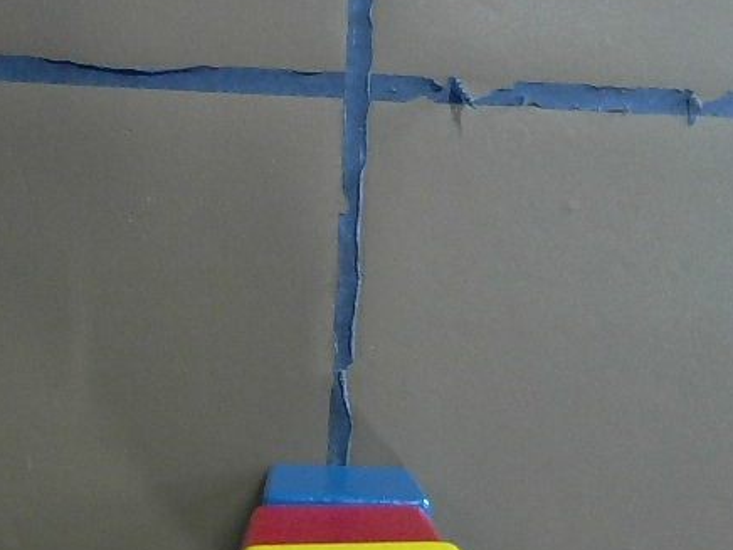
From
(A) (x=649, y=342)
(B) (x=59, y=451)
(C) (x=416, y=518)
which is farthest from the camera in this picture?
(A) (x=649, y=342)

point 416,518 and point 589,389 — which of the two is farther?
point 589,389

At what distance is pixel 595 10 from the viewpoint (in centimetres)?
29.9

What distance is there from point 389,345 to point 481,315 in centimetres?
3.6

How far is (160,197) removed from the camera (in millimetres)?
281

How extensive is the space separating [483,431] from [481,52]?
0.458 feet

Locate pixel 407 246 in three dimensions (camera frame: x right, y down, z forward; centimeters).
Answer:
(1.5, -1.1, 28.8)

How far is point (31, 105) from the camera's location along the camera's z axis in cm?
27.9

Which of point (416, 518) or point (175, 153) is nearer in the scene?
point (416, 518)

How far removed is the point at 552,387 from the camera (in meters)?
0.290

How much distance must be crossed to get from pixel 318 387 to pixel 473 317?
0.062m

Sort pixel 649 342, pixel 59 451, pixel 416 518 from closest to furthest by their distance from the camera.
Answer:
pixel 416 518, pixel 59 451, pixel 649 342

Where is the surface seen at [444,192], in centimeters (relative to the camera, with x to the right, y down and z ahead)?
(2.9, -3.0, 29.1)

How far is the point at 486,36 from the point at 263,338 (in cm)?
14.0

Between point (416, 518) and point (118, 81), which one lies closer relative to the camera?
point (416, 518)

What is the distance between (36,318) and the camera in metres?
0.275

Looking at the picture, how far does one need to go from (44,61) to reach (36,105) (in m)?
0.017

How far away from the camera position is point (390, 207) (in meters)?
0.289

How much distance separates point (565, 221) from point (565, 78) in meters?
0.054

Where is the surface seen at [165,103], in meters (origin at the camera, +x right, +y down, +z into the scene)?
(-0.074, -0.063, 0.283)

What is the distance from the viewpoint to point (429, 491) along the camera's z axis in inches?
11.20

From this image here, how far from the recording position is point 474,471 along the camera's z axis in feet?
0.940

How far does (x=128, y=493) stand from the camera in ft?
0.904
